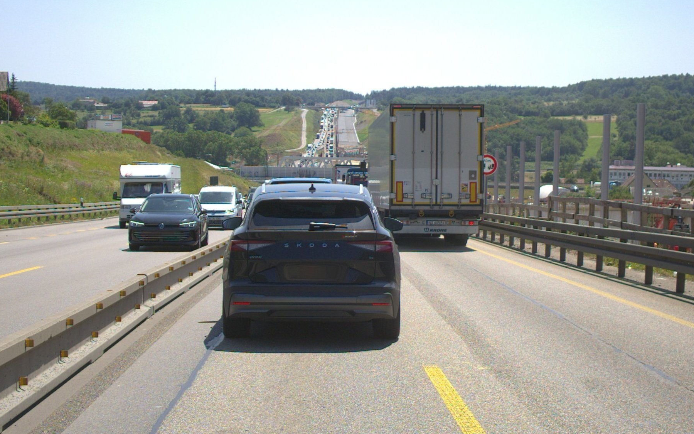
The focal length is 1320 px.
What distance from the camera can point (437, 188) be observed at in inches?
1420

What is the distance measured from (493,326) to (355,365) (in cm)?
399

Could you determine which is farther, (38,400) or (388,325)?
(388,325)

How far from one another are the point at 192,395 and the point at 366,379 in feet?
5.29

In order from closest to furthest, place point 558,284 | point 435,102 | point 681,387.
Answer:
1. point 681,387
2. point 558,284
3. point 435,102

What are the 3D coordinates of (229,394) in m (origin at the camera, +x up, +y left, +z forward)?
(-1.33, 0.89, 9.99)

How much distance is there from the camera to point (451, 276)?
24362 mm

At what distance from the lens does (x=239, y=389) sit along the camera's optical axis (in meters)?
10.2

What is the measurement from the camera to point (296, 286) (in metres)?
12.5

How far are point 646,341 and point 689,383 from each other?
3065 millimetres

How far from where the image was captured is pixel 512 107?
35.8 meters

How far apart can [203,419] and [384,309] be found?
3893 millimetres

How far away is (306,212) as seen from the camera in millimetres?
12675

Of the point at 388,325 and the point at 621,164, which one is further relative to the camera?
the point at 621,164

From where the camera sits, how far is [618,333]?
14783 mm

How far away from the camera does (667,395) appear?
10306mm

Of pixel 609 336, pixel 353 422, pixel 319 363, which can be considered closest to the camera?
pixel 353 422

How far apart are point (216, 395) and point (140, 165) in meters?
49.5

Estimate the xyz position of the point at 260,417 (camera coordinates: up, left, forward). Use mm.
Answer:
(-1349, 587, 8928)

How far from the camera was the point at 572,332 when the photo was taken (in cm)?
1483

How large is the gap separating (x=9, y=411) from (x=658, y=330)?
890 centimetres

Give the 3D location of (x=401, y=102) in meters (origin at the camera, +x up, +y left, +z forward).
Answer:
(3.10, -1.49, 36.06)

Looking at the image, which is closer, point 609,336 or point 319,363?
point 319,363
